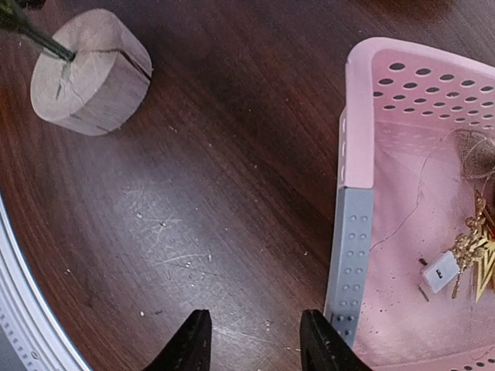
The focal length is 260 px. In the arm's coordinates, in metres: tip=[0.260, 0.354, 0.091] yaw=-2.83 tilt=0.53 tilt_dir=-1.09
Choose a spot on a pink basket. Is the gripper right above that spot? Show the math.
Pink basket: pixel (413, 93)
Going straight down, the gripper lands at: (267, 276)
Error right in the image ≈ 0.087 m
Error up in the image ≈ 0.104 m
Image right, in the arm's axes = (cos(yaw), sin(yaw)) = (cos(-2.83), sin(-2.83)) = (-0.952, -0.307)
Image up, in the arm's axes = (-sin(yaw), cos(yaw)) = (0.307, -0.952)
Move = error right × image right + error up × image up = 0.087 × (-0.952, -0.307) + 0.104 × (0.307, -0.952) = (-0.051, -0.126) m
Target = tip + move = (0.260, 0.354) + (-0.051, -0.126) = (0.209, 0.228) m
Length of the move = √((-0.051)² + (-0.126)²) = 0.136 m
Lined up (within 0.02 m)? 0.136 ≥ 0.02, so no
